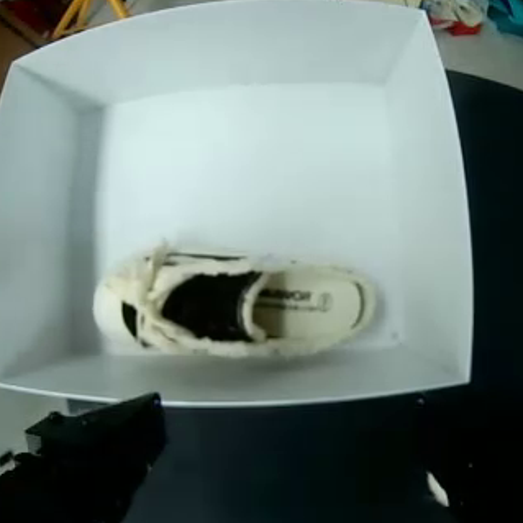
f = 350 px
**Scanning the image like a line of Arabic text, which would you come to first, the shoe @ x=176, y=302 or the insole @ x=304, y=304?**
the insole

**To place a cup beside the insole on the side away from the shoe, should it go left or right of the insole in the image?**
right

